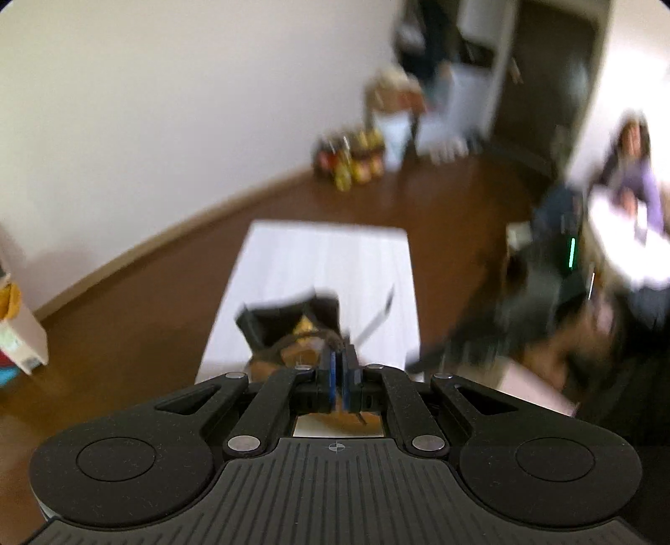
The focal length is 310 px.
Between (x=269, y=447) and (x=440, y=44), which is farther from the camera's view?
(x=440, y=44)

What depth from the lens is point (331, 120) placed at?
2.206 m

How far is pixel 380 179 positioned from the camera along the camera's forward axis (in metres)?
2.419

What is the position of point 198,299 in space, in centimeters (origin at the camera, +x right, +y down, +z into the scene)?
(-70.1, 10.7, 147.2)

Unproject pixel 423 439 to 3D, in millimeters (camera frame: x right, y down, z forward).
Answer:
(19, 36, 62)

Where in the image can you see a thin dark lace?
[335, 345]

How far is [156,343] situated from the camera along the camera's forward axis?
1.266 metres

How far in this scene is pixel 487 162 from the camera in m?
2.948

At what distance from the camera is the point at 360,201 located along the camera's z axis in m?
2.157

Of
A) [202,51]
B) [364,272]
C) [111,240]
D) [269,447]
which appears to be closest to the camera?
[269,447]

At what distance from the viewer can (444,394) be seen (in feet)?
0.269

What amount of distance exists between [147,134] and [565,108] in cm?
393.6

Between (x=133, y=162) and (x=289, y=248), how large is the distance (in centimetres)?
123.7

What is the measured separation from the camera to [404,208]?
2144mm

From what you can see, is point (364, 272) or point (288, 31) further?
point (288, 31)

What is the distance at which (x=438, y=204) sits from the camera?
2.219m

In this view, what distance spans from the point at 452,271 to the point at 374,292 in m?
1.226

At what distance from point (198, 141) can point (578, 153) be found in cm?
259.2
